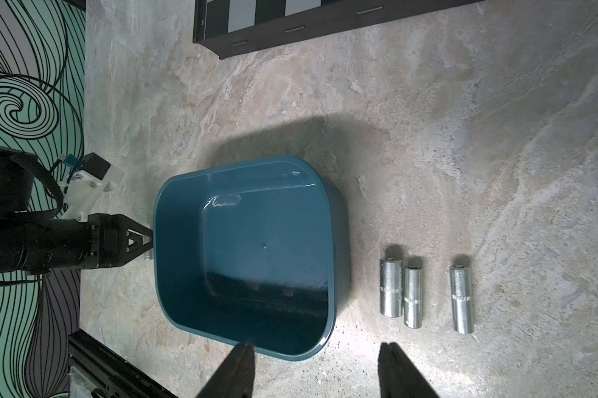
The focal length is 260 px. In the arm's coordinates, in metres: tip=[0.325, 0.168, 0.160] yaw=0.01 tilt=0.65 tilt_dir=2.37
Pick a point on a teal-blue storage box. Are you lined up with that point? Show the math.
Teal-blue storage box: pixel (257, 242)
Where the gripper would land if lowered vertically: (391, 272)
Error right in the picture ≈ -0.157 m
Error up in the picture ≈ 0.012 m
Picture right, in the arm's axes = (cos(yaw), sin(yaw)) = (cos(0.01), sin(0.01)) = (1.000, 0.010)
Picture up, in the arm's axes = (-sin(yaw), cos(yaw)) = (-0.010, 1.000)
Move = error right · picture right + error up · picture up = -0.157 · (1.000, 0.010) + 0.012 · (-0.010, 1.000) = (-0.157, 0.010) m
New position = tip + move = (0.325, 0.168) + (-0.157, 0.010) = (0.168, 0.178) m
Distance to move = √((-0.157)² + 0.010²) = 0.157 m
Lined up (within 0.02 m)? 0.157 ≥ 0.02, so no
